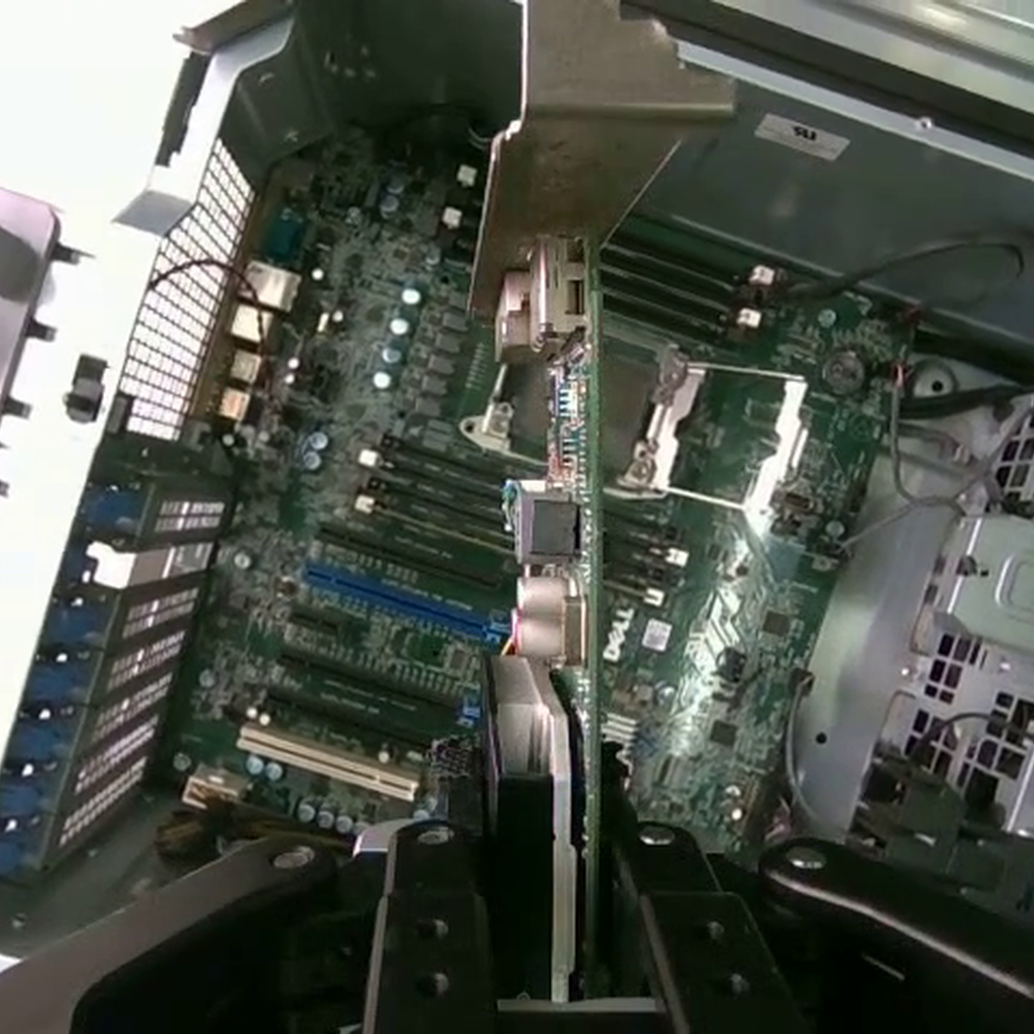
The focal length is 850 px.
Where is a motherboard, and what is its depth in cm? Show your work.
Position in the image: (369, 414)
Edges: (224, 447), (826, 605)
Span in the image = sqrt((826 - 224)^2 + (605 - 447)^2) = 622 px
Actual span: about 29.7 cm
Distance = focal length * actual span / span in the image = 850 * 29.7 / 622 = 40.6 cm
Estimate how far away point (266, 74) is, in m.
0.280
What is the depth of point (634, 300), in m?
0.401
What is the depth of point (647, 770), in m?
0.407
